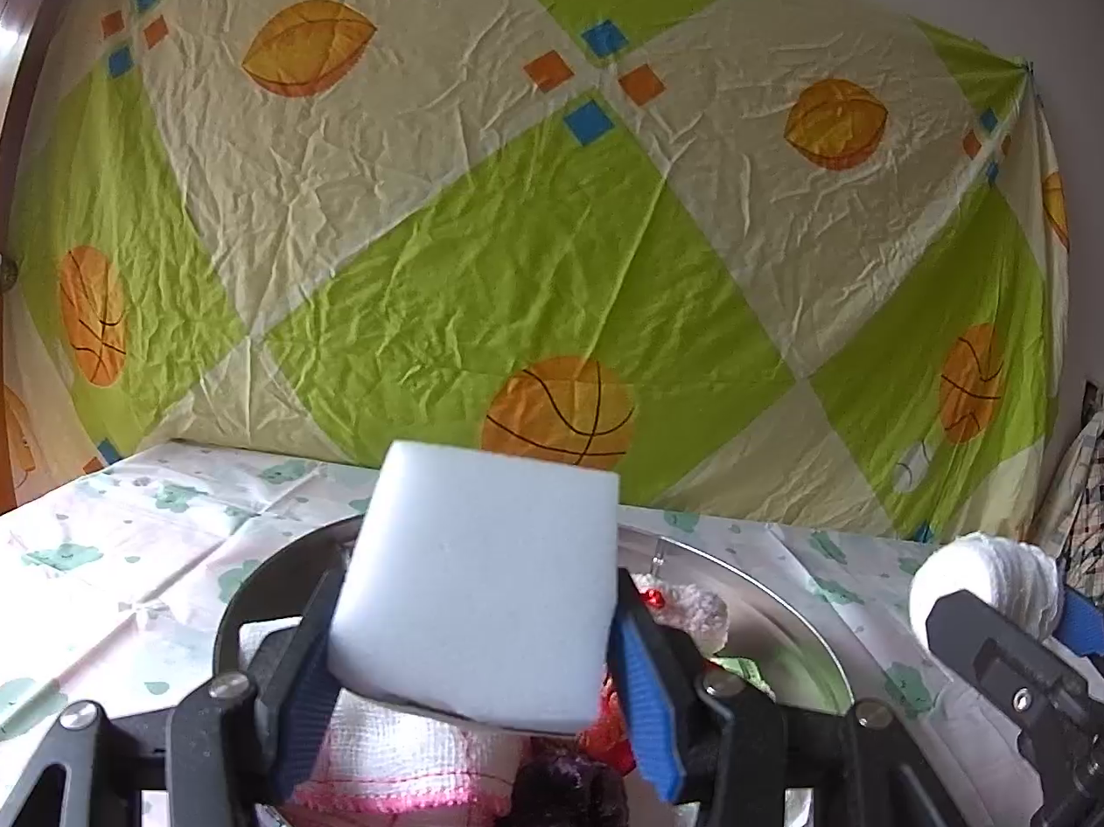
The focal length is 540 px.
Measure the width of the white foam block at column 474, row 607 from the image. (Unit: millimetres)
about 53 mm
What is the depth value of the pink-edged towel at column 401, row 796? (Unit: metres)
about 0.133 m
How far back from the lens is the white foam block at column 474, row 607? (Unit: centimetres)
about 9.8 cm
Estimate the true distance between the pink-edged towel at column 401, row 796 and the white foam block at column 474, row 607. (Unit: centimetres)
about 8.4 cm
